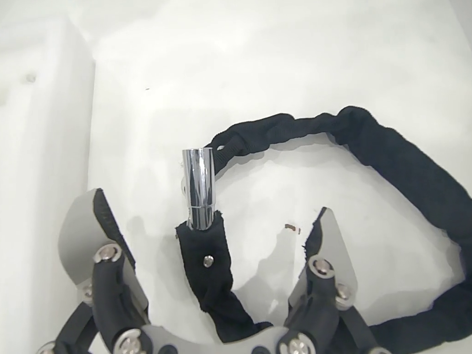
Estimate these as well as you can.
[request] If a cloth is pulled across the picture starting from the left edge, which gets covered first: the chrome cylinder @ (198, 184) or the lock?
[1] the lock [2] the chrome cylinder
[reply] [2] the chrome cylinder
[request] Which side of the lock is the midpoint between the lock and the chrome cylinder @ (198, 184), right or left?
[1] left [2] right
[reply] [1] left
